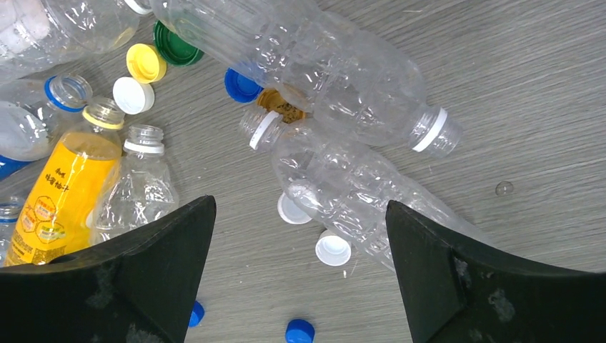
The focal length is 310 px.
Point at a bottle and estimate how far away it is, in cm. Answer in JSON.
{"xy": [51, 234], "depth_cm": 27.0}
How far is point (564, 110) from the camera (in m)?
0.209
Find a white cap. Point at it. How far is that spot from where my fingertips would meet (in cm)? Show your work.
Where the fingertips would meet: at (298, 207), depth ≈ 14.9 cm
White cap: at (133, 93), depth ≈ 25.9 cm
Ahead = object depth - fingertip depth = 25.9 - 14.9 = 11.0 cm
Right of the fingertips ≈ -14.2 cm
Down from the fingertips ≈ -8.4 cm
Straight-line distance = √(ahead² + right² + down²) = √(11.0² + (-14.2)² + (-8.4)²) = 19.8 cm
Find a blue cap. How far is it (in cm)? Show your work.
Location: (243, 89)
Edges: (224, 80), (256, 97)
Size in pixels = √((256 - 224)² + (97 - 80)²) = 36 px
Physical size ≈ 2.7 cm
Distance = focal length × physical size / size in pixels = 310 × 2.7 / 36 = 23.2 cm
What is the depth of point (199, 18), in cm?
19.0
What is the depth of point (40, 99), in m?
0.251
